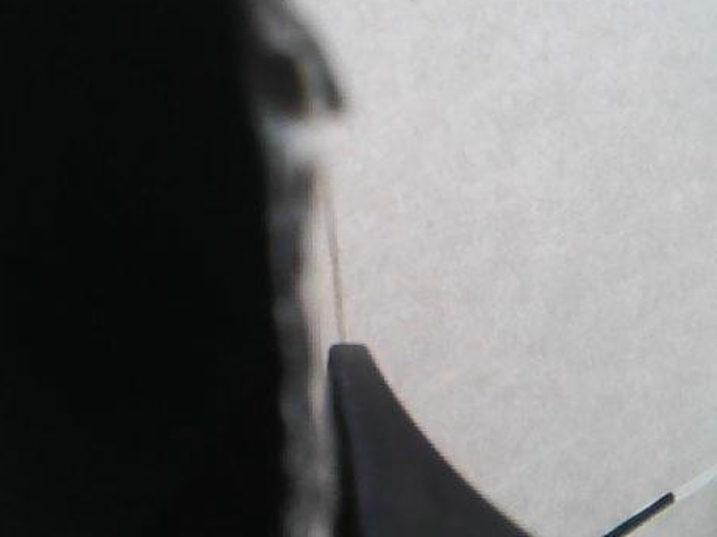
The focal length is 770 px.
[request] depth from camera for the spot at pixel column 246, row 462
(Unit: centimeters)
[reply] Around 8.5 centimetres.
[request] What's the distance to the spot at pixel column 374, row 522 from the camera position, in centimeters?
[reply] Somewhere near 7.4 centimetres.
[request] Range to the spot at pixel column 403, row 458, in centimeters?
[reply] Maybe 8.6 centimetres.
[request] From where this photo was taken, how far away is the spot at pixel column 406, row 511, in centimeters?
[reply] Its depth is about 7.6 centimetres.
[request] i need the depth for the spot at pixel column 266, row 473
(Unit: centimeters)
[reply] About 8.3 centimetres from the camera.
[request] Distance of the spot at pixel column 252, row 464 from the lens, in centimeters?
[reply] 8.5 centimetres or so.
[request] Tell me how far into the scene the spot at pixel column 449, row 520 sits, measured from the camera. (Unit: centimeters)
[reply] Its depth is about 7.5 centimetres.
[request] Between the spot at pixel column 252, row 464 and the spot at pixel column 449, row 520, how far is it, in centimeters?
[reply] Looks like 2.2 centimetres.
